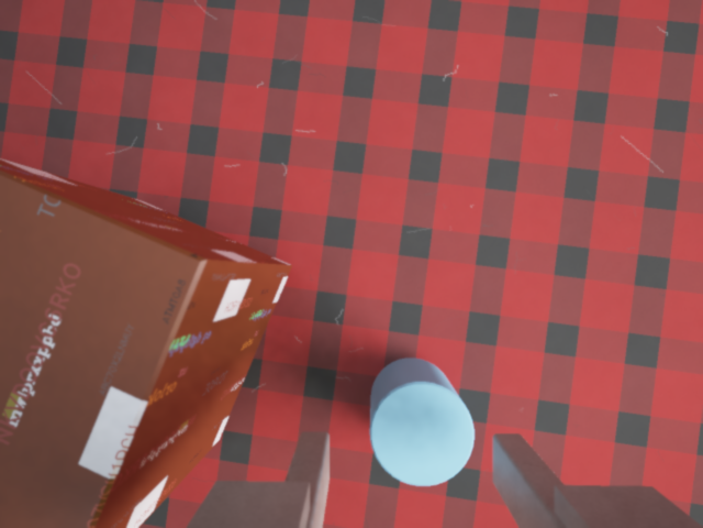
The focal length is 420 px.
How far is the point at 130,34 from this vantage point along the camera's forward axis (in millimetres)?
177

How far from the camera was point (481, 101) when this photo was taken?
0.554 ft

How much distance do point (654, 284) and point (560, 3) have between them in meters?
0.116

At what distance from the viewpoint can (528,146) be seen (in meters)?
0.168

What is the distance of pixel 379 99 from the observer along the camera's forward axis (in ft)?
0.562

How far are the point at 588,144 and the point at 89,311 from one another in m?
0.176

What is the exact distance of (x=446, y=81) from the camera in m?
0.170

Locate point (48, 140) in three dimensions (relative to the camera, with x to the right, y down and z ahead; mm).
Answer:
(-127, -52, 179)

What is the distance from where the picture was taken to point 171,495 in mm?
173

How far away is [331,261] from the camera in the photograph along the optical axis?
171mm

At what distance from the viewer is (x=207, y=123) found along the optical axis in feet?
0.574

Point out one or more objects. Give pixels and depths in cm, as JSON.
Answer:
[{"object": "cylinder", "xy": [419, 424], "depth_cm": 13.1}, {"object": "box", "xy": [114, 349], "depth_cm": 8.4}]

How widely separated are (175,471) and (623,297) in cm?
17.0

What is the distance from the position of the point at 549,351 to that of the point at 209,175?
15.3 centimetres

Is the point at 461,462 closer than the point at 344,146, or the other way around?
the point at 461,462

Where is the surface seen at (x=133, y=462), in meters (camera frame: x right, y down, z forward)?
(-0.047, 0.042, 0.091)

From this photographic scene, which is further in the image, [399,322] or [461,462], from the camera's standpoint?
[399,322]
